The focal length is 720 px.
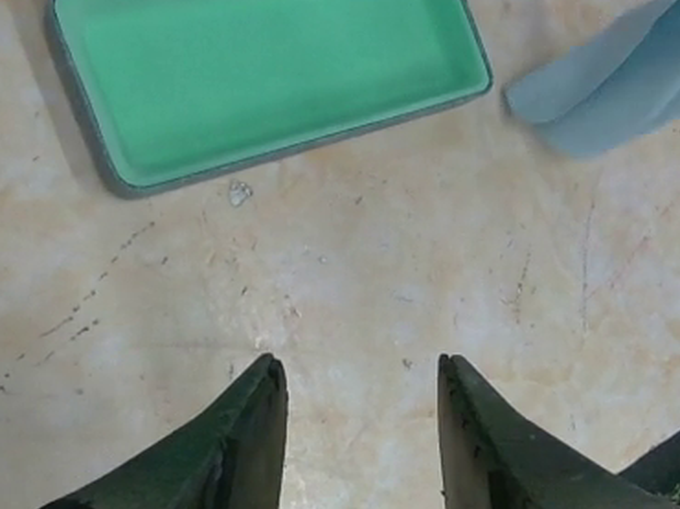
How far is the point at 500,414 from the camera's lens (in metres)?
0.108

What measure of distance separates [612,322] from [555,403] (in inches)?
2.11

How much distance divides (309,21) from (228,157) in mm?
73

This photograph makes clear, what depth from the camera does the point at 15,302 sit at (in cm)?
21.1

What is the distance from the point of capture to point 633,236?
0.347 meters

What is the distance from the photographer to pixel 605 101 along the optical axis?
0.297 m

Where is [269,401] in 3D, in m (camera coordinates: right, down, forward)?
(-0.012, 0.025, 0.121)

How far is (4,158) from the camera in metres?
0.216

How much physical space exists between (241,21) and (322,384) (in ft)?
0.437

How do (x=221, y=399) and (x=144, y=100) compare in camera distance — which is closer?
(x=221, y=399)

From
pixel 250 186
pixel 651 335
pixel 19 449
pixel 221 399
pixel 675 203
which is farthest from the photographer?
pixel 675 203

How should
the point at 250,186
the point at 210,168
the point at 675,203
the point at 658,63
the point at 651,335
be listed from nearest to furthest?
the point at 210,168 → the point at 250,186 → the point at 658,63 → the point at 651,335 → the point at 675,203

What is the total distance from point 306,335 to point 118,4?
125 millimetres

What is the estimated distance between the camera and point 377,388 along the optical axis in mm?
264

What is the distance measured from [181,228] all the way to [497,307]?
0.136 meters

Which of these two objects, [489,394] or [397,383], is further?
[397,383]

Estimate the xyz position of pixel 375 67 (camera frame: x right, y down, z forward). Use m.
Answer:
(0.014, -0.074, 0.285)

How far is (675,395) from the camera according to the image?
345 millimetres

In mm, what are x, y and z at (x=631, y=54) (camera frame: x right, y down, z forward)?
(114, -79, 281)

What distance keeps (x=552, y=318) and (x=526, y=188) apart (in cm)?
5.9

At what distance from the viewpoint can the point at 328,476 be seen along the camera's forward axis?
249mm

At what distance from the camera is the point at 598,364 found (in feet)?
1.057

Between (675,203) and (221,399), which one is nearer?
(221,399)
